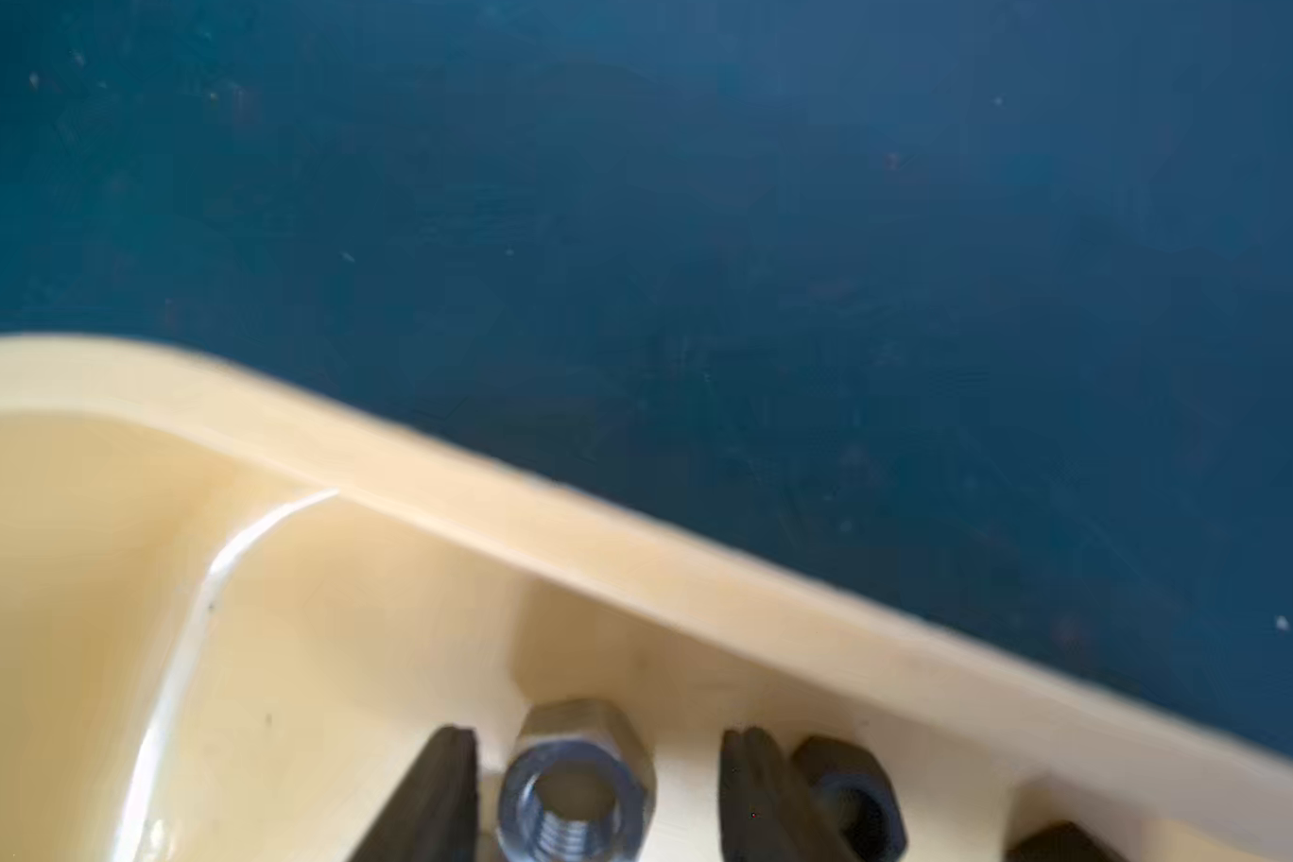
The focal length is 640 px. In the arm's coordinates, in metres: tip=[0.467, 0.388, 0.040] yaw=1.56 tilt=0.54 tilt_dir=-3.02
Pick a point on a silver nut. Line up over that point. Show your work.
Silver nut: at (577, 799)
Where the gripper would land: (581, 760)
Offset right in the picture ≈ -0.002 m
Offset up in the picture ≈ -0.009 m
Picture right, in the arm's axes = (cos(yaw), sin(yaw)) = (cos(1.56), sin(1.56)) = (0.011, 1.000)
Picture up, in the arm's axes = (-sin(yaw), cos(yaw)) = (-1.000, 0.011)
Move = offset right × picture right + offset up × picture up = -0.002 × (0.011, 1.000) + (-0.009) × (-1.000, 0.011) = (0.009, -0.002) m
Goal = tip + move = (0.467, 0.388) + (0.009, -0.002) = (0.476, 0.386) m
Length of the move = √(0.009² + (-0.002)²) = 0.009 m
Lined up already (within 0.02 m)? 0.009 < 0.02, so yes
